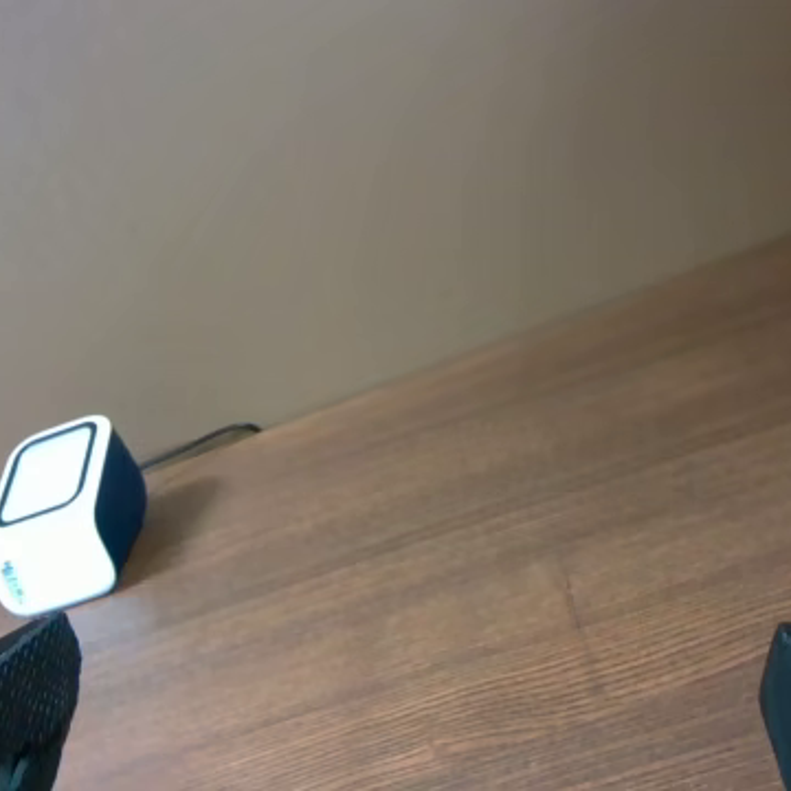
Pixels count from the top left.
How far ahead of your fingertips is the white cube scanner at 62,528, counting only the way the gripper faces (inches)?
12.4 inches

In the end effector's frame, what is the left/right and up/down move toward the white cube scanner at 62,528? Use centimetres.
23.8 centimetres to the left, 20.4 centimetres down

